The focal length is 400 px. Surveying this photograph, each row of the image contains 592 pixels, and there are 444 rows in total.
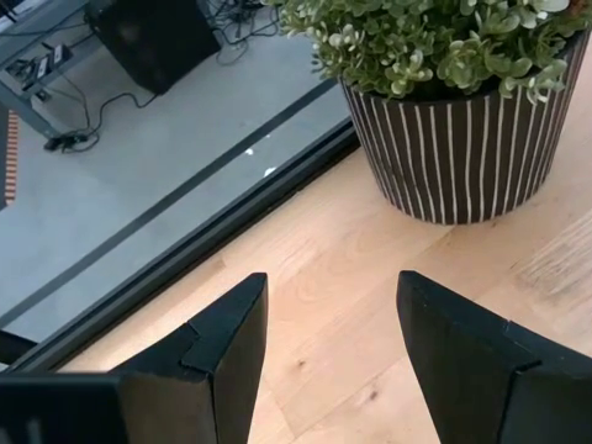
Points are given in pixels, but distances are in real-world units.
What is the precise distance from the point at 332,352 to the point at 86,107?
2574mm

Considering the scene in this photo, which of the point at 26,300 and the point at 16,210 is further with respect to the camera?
the point at 16,210

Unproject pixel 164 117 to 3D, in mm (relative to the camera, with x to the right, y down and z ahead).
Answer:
(-660, -523, 2012)

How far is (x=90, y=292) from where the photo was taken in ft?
5.03

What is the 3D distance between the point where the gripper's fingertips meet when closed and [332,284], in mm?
183

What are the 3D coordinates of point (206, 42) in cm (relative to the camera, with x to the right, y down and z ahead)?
(-47.0, -94.4, 210.5)

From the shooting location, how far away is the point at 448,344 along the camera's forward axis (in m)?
0.08

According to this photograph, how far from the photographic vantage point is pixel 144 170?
1829 millimetres

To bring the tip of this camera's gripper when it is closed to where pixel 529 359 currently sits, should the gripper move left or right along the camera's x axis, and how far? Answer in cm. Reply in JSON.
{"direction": "right", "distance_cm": 2.5}

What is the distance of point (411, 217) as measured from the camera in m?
0.30

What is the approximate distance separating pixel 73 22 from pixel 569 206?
246.0 centimetres

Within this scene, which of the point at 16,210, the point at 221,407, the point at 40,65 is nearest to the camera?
the point at 221,407

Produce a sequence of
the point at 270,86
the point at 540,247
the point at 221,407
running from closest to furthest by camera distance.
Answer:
the point at 221,407
the point at 540,247
the point at 270,86

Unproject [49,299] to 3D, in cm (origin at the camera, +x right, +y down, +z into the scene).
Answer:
(-98.8, 31.0, 159.3)

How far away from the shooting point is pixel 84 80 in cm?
257.9

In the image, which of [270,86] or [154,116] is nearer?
[270,86]

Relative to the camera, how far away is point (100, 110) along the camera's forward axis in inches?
90.22

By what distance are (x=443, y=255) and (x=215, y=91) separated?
189.6 centimetres

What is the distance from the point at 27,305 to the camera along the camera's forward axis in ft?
5.32

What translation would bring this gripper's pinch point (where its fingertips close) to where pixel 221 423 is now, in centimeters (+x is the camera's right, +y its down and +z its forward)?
(-2.3, 1.3, -4.3)

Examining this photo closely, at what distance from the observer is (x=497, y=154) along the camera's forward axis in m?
0.22

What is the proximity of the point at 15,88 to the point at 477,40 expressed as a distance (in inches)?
107.17

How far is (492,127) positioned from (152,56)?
2.12 metres

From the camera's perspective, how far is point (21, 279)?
5.656ft

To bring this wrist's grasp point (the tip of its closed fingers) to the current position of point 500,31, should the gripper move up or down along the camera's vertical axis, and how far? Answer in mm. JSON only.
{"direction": "up", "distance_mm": 93}

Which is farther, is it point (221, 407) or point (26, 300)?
point (26, 300)
